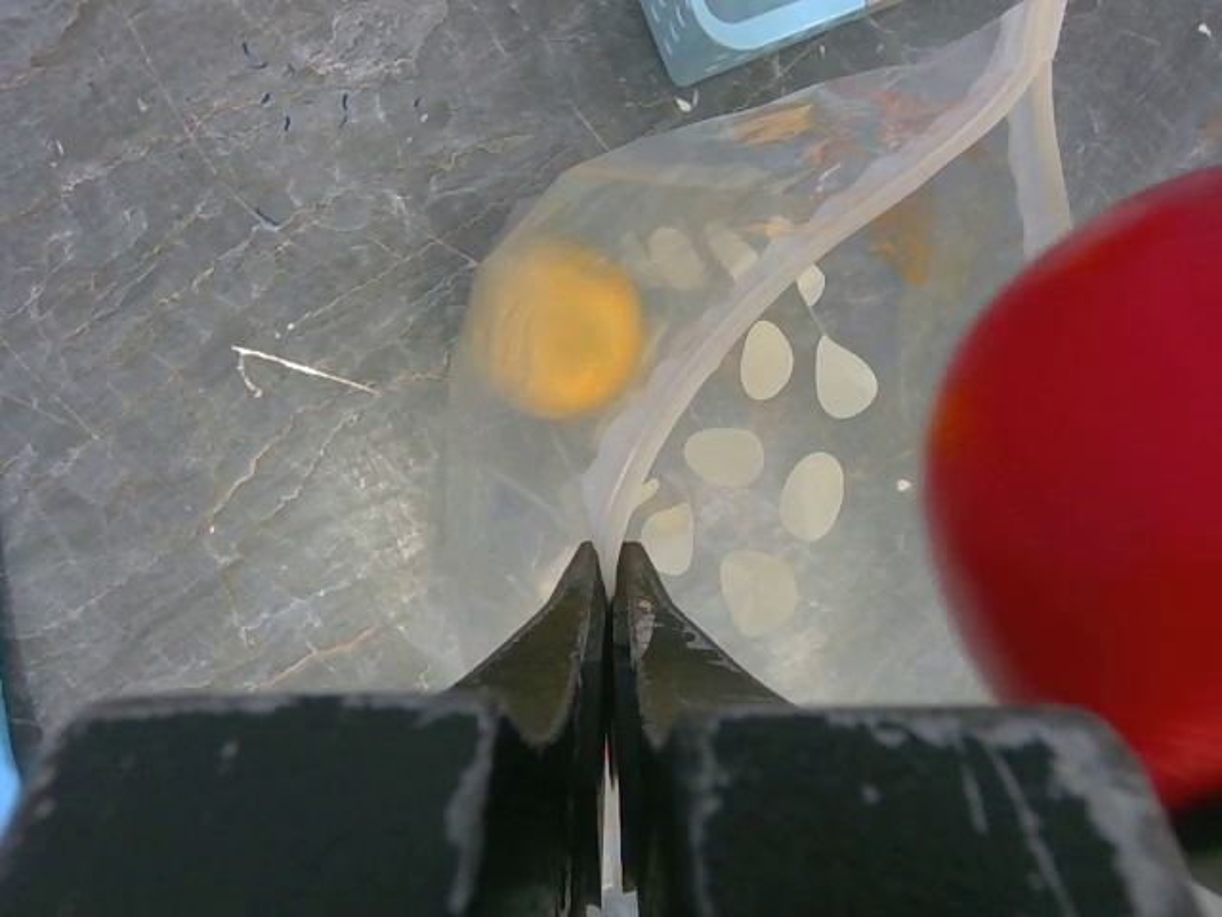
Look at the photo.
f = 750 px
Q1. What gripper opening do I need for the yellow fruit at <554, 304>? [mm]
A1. about 82 mm

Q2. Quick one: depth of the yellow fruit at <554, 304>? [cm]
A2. about 33.6 cm

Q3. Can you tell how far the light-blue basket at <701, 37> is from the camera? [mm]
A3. about 277 mm

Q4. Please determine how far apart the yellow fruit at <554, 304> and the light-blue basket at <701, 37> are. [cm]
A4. about 12.2 cm

